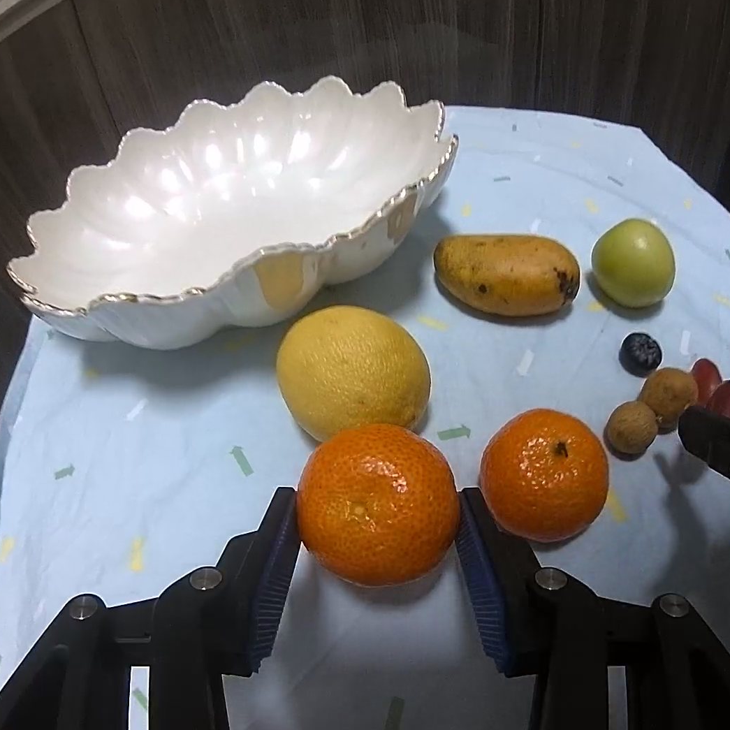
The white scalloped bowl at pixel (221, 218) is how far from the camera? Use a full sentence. From the viewpoint of this photo, the white scalloped bowl at pixel (221, 218) is 11.0 in away.
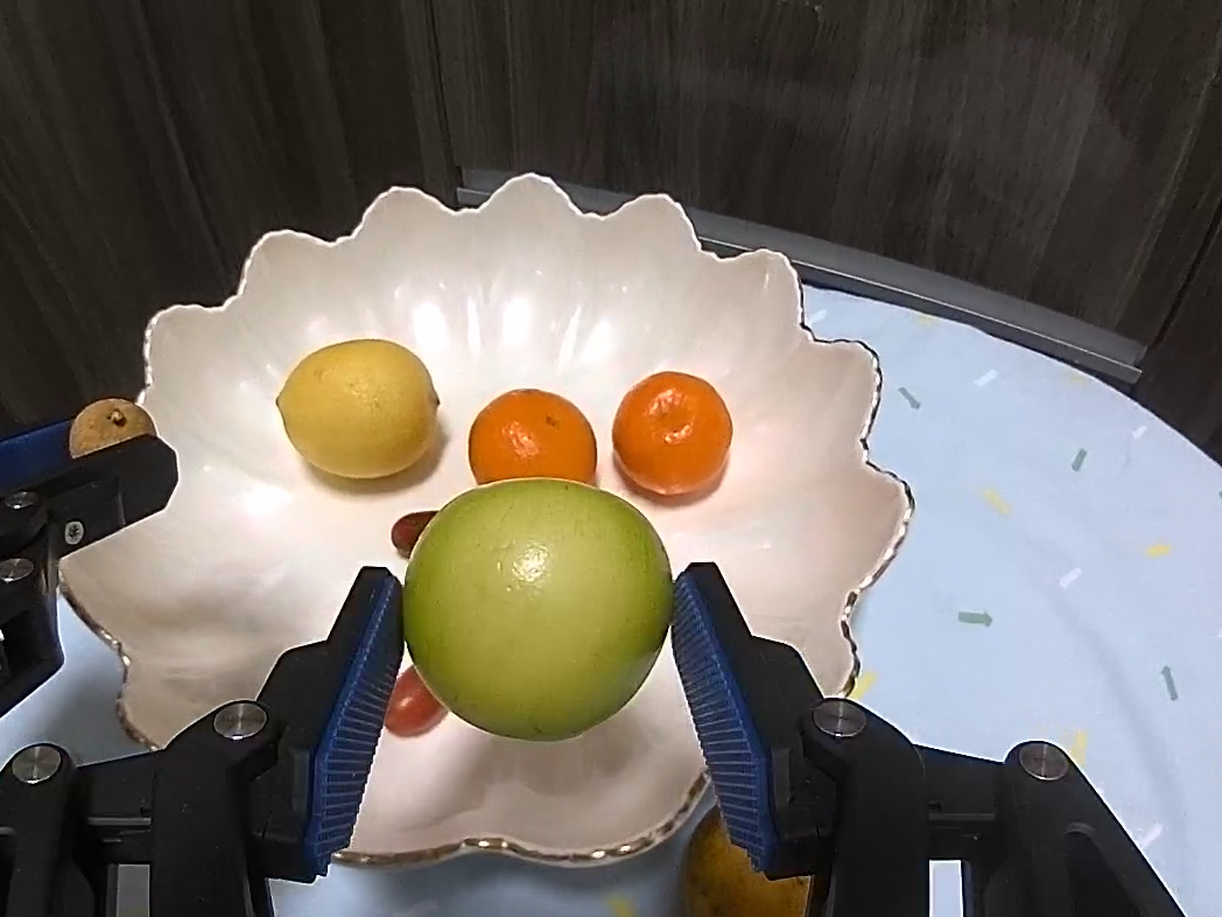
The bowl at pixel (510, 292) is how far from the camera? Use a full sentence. From the viewpoint of this photo, the bowl at pixel (510, 292) is 12.8 in away.
